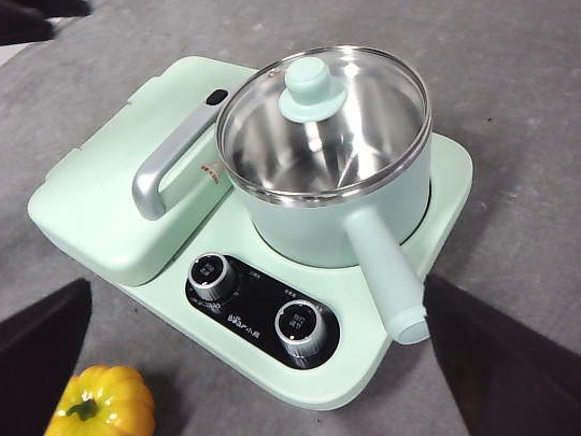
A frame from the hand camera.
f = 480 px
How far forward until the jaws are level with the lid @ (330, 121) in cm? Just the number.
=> 23.1
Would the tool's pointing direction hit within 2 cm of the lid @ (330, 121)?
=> no
